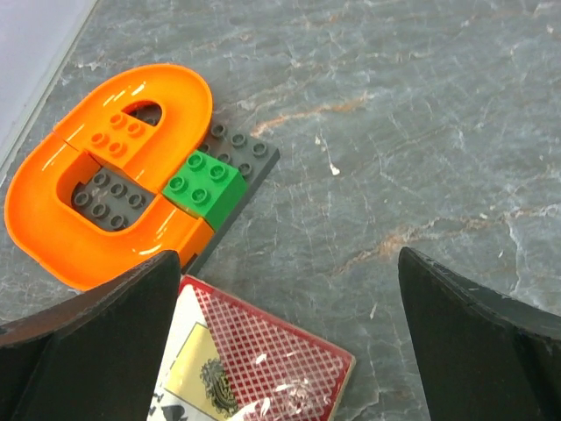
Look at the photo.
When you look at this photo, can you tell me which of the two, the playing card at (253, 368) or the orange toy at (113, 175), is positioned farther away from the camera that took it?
the orange toy
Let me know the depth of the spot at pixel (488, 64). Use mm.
241 millimeters
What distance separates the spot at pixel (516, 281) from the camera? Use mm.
178 millimeters
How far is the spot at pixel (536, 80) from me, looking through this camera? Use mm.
229 millimeters
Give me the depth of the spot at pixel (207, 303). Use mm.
180 millimeters
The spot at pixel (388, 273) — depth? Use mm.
192 millimeters
